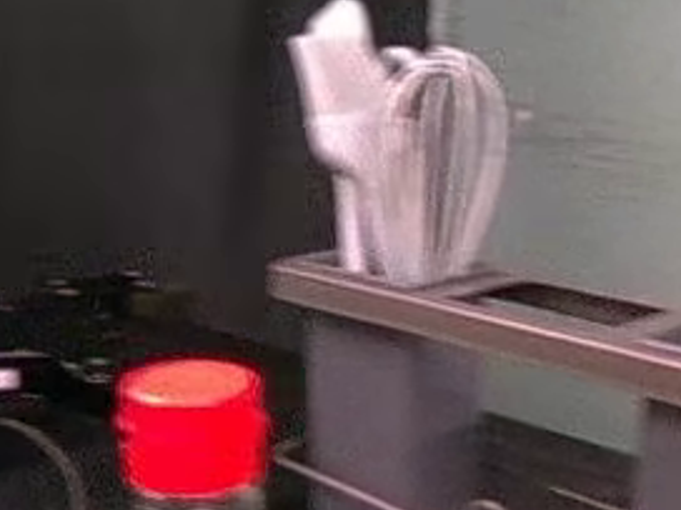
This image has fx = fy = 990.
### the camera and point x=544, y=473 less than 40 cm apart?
No

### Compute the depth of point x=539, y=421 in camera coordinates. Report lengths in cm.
The camera is 103.2 cm from point x=539, y=421.

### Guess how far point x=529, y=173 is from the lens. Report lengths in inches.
Somewhere near 39.1 in.

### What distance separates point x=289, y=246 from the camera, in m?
I'd say 1.023 m.

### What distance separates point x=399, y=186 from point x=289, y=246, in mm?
~657 mm

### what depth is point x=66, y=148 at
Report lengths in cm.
90.3 cm, roughly.

